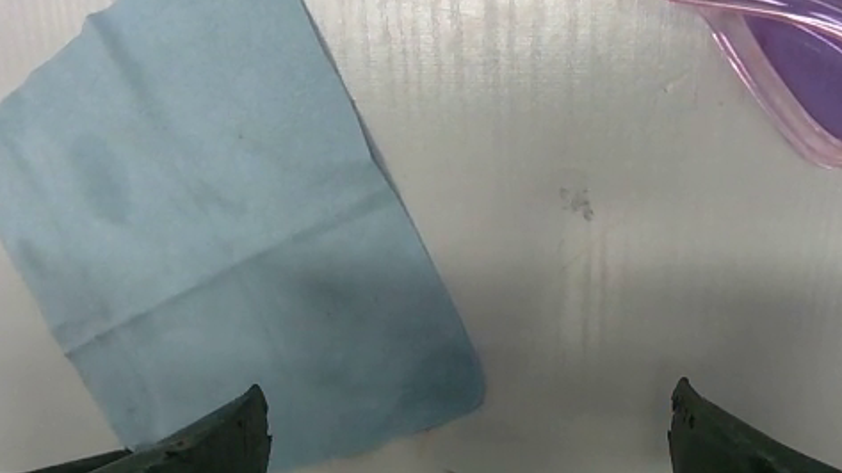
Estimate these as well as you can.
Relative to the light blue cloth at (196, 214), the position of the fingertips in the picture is lower.
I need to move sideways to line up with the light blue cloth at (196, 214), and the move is 7.6 cm left.
